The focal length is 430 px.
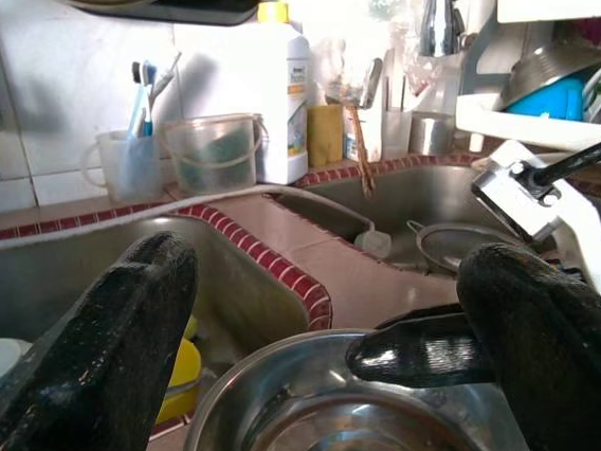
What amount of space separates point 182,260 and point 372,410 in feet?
0.54

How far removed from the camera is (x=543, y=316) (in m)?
0.07

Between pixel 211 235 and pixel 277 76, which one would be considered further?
pixel 277 76

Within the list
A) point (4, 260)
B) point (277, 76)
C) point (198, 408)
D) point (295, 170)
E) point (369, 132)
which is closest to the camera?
point (198, 408)

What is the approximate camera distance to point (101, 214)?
48.6 centimetres

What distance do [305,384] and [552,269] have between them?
0.16 meters

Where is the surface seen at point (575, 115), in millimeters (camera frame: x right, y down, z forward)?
(458, -183, 702)

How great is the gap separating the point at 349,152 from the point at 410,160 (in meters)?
0.11

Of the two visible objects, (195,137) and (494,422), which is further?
(195,137)

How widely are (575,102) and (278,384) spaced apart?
0.73 m

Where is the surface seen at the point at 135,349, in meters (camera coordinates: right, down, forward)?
(-0.026, 0.020, 0.067)

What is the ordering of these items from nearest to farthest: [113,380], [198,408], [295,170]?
[113,380] → [198,408] → [295,170]

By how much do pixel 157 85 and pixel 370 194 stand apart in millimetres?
367

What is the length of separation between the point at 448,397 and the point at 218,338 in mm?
323

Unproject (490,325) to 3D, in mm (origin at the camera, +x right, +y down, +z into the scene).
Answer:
(40, 21, 88)

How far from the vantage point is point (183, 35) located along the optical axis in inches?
21.45

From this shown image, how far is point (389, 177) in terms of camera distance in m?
0.71

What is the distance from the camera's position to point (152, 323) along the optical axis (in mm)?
74

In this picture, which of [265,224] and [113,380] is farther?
[265,224]

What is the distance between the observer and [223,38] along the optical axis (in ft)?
1.89

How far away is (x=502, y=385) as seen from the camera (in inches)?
3.31

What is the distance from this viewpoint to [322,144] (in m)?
0.68

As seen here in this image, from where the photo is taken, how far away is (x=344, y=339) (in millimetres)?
230
